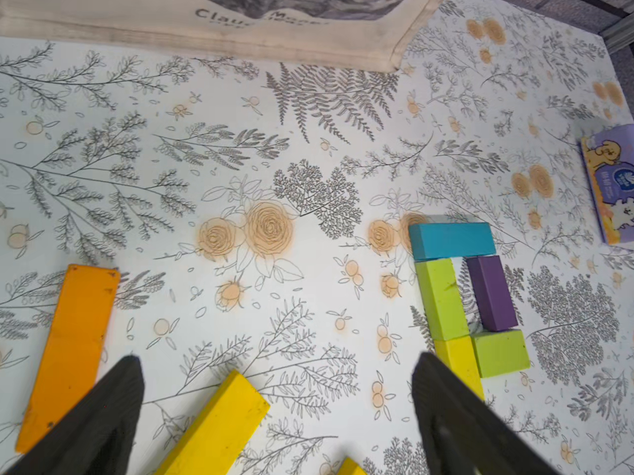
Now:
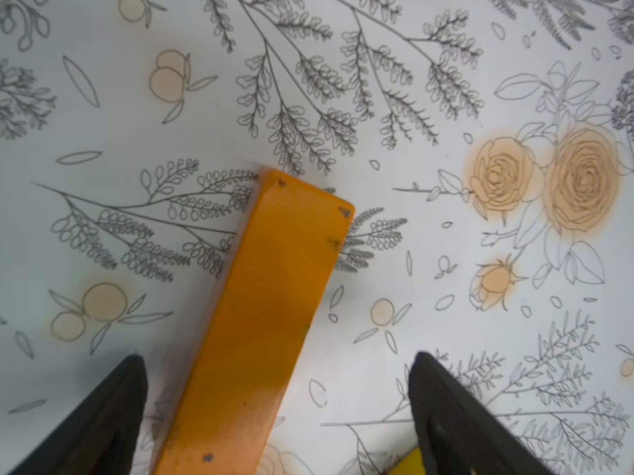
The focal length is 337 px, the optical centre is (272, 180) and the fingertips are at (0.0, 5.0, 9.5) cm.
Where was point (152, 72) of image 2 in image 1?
[9, 237]
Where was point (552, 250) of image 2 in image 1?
[262, 267]
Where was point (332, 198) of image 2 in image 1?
[104, 269]
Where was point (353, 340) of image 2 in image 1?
[145, 347]
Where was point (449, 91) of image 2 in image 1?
[175, 205]
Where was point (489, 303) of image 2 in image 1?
[230, 306]
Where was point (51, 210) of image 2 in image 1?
out of view
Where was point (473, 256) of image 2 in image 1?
[212, 282]
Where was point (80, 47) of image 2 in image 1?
out of view
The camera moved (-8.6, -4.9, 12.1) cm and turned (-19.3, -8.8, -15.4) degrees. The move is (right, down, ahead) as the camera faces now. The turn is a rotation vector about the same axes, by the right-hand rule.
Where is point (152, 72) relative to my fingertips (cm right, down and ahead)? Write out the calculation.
Match in image 1: (9, 237)
Lens distortion: small
Without the rotation = (9, 237) rotated by (19.3, 8.8, 15.4) degrees = (86, 63)
Shift in x = 86 - 152 = -66 px
Pixels from centre = 86 - 272 = -186 px
Depth = (focal length · move right - pixels from centre · move ahead) / shift = (337 · (-8.6) - (-186) · 12.1) / (-66) = (-2898.2 - (-2250.6)) / (-66) = -647.6 / (-66) = 9.8 cm
Right of the camera ≈ -3.5 cm
Down from the camera ≈ -2.9 cm
Offset = (right, down, depth) - fingertips = (-3.5, -2.9, 9.8) - (0.0, 5.0, 9.5) = (-3.5, -7.9, 0.3) cm
Is that point where the fingertips would close? no
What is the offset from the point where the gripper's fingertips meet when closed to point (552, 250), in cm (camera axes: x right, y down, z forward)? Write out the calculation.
Match in image 1: (262, 267)
Lens distortion: small
Without the rotation = (262, 267) rotated by (19.3, 8.8, 15.4) degrees = (306, 154)
Shift in x = 306 - 552 = -246 px
Pixels from centre = 306 - 272 = 34 px
Depth = (focal length · move right - pixels from centre · move ahead) / shift = (337 · (-8.6) - 34 · 12.1) / (-246) = (-2898.2 - 411.4) / (-246) = -3309.6 / (-246) = 13.5 cm
Right of the camera ≈ 11.2 cm
Down from the camera ≈ 2.6 cm
Offset = (right, down, depth) - fingertips = (11.2, 2.6, 13.5) - (0.0, 5.0, 9.5) = (11.2, -2.4, 4.0) cm
Is that point where the fingertips would close? no
